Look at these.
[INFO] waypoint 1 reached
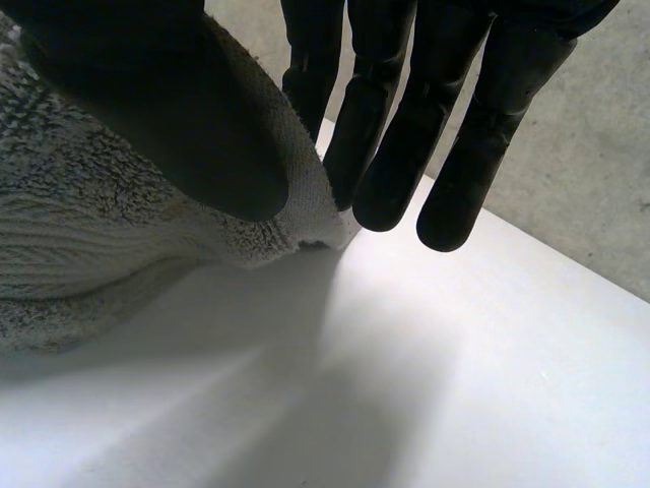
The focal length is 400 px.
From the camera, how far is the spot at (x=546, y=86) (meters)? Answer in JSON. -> {"value_m": 0.550}
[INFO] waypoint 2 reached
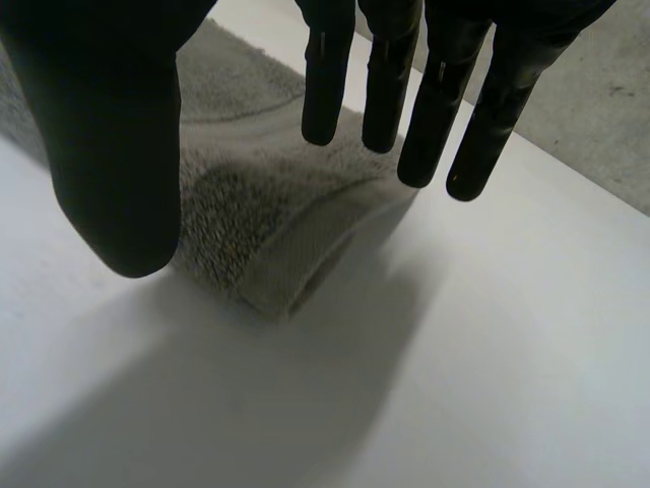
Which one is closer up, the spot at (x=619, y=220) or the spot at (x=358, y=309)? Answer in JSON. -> {"value": "spot at (x=358, y=309)"}
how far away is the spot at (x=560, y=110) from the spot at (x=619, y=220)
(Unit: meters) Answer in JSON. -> {"value_m": 0.173}
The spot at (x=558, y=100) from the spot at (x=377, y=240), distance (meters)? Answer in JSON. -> {"value_m": 0.425}
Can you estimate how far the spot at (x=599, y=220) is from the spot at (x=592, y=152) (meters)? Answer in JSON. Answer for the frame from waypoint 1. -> {"value_m": 0.095}
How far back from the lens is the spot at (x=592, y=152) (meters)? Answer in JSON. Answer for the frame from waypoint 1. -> {"value_m": 0.538}
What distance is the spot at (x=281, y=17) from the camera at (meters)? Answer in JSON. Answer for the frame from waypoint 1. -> {"value_m": 0.758}
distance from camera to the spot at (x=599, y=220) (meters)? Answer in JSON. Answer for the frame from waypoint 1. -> {"value_m": 0.551}
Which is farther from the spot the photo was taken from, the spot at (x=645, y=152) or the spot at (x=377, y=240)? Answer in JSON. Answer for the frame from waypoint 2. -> {"value": "spot at (x=645, y=152)"}
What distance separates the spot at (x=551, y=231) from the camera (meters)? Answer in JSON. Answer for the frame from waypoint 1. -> {"value_m": 0.586}
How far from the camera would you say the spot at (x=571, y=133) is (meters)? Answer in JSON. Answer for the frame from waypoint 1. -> {"value_m": 0.546}
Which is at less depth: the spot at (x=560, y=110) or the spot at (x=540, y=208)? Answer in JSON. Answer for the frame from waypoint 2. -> {"value": "spot at (x=540, y=208)"}
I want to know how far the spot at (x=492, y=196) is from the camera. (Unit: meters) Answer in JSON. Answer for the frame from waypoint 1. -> {"value_m": 0.620}
